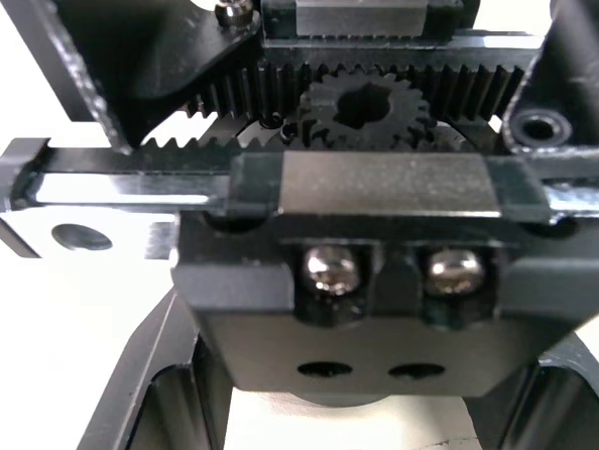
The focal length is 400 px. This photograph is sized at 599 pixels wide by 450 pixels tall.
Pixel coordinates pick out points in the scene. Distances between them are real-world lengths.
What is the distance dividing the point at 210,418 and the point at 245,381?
1.8 centimetres

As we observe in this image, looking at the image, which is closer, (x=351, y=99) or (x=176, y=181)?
(x=176, y=181)

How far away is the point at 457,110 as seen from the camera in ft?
0.24

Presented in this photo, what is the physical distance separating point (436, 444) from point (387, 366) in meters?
0.04

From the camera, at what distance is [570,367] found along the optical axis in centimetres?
6.2

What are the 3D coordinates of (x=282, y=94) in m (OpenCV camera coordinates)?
(-0.003, -0.023, 0.071)

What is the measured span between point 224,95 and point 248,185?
2.7 cm

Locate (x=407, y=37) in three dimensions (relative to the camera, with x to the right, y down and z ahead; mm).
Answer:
(20, -34, 71)

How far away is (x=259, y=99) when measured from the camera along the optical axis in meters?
0.07

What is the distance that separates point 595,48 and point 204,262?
0.06 metres

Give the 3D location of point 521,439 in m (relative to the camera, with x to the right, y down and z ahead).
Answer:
(0.039, 0.038, 0.069)

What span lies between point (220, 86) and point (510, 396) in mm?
74

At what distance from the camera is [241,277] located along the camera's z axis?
2.05 inches

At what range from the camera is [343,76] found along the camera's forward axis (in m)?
0.08

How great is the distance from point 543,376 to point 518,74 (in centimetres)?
5.1

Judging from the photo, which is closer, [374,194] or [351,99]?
[374,194]

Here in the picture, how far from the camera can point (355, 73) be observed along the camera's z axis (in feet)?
0.25

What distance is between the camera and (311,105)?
73mm

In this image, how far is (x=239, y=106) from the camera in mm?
74

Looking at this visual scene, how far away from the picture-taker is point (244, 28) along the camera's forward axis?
64mm
